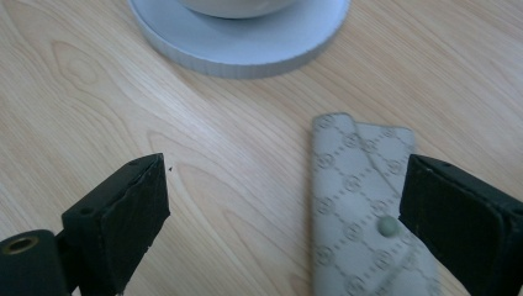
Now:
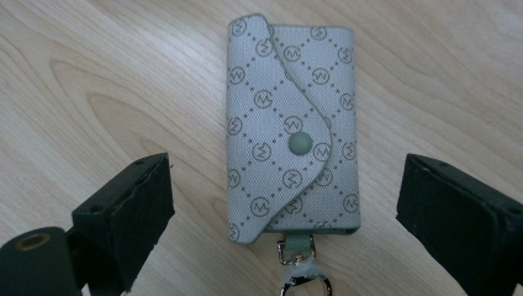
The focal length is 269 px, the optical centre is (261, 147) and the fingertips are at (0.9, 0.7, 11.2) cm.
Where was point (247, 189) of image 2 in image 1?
[341, 267]
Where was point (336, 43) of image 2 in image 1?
[403, 141]
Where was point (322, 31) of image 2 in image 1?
[391, 130]
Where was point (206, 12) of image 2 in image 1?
[288, 105]
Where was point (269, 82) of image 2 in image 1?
[356, 169]
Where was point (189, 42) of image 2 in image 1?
[272, 128]
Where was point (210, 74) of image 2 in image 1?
[288, 156]
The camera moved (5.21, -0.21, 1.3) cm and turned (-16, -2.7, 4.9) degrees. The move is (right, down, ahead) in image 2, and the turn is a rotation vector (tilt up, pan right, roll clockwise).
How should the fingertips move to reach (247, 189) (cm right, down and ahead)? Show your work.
In image 1: (341, 267)
Lens distortion: small
With the camera's turn undone = (341, 267) rotated by (16, 2.7, -4.9) degrees = (355, 179)
Disparity in x = 355 - 247 = 108 px
Pixels from centre = 355 - 261 = 94 px
Depth = (focal length · move right - pixels from centre · move ahead) / disparity = (269 · 5.21 - 94 · 1.3) / 108 = (1401.49 - 122.2) / 108 = 1279.29 / 108 = 11.8 cm
Right of the camera = (x - centre x) · depth / focal length = (247 - 261) · 11.8 / 269 = -0.6 cm
Down from the camera = (y - centre y) · depth / focal length = (189 - 147) · 11.8 / 269 = 1.8 cm
From the fingertips = (right, down, depth) - fingertips = (-0.6, 1.8, 11.8) - (0.9, 0.7, 11.2) = (-1.5, 1.1, 0.6) cm
Between the fingers? maybe
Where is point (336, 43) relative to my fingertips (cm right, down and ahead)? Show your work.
In image 1: (403, 141)
Lens distortion: small
With the camera's turn undone = (403, 141) rotated by (16, 2.7, -4.9) degrees = (424, 48)
Disparity in x = 424 - 336 = 88 px
Pixels from centre = 424 - 261 = 163 px
Depth = (focal length · move right - pixels from centre · move ahead) / disparity = (269 · 5.21 - 163 · 1.3) / 88 = (1401.49 - 211.9) / 88 = 1189.59 / 88 = 13.5 cm
Right of the camera = (x - centre x) · depth / focal length = (336 - 261) · 13.5 / 269 = 3.8 cm
Down from the camera = (y - centre y) · depth / focal length = (43 - 147) · 13.5 / 269 = -5.2 cm
From the fingertips = (right, down, depth) - fingertips = (3.8, -5.2, 13.5) - (0.9, 0.7, 11.2) = (2.9, -5.9, 2.3) cm
Between the fingers? no
